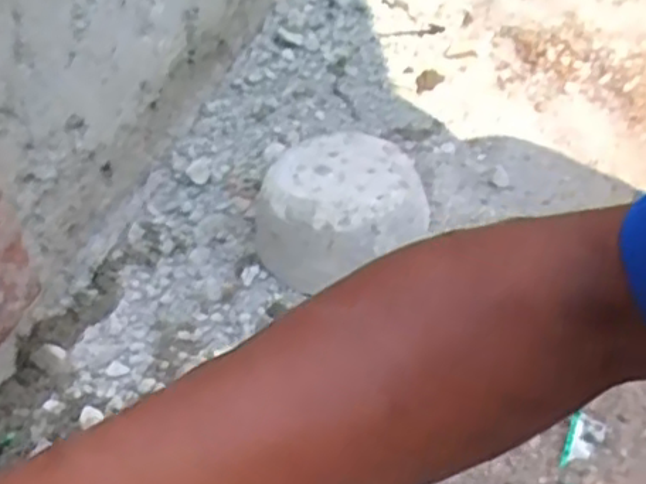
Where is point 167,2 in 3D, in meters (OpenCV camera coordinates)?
(-0.161, -0.250, 0.819)

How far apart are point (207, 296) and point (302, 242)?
0.399 feet

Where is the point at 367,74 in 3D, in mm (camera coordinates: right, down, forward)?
(60, -224, 1049)

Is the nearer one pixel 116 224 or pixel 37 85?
pixel 37 85

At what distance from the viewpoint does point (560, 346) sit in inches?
11.11

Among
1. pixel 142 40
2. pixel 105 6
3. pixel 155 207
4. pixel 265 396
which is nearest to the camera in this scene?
pixel 265 396

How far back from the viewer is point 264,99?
1040mm

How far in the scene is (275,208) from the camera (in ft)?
2.579

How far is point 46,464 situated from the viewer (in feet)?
0.704

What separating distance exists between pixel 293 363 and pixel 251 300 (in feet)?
1.815

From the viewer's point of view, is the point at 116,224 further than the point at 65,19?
Yes

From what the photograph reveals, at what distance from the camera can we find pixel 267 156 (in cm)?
97.2

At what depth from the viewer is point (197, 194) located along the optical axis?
0.915 meters

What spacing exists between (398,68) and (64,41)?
0.486 metres

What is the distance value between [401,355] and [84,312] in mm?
589

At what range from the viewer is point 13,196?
0.650 metres

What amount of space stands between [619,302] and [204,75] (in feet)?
2.541

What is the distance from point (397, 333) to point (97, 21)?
549mm

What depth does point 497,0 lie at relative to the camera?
1105 millimetres

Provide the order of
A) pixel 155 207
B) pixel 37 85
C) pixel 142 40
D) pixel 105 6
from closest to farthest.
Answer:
pixel 37 85 → pixel 105 6 → pixel 142 40 → pixel 155 207

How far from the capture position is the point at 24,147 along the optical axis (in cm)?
65.2

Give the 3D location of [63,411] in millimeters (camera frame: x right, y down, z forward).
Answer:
(-232, 151, 721)

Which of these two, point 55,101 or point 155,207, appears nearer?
point 55,101
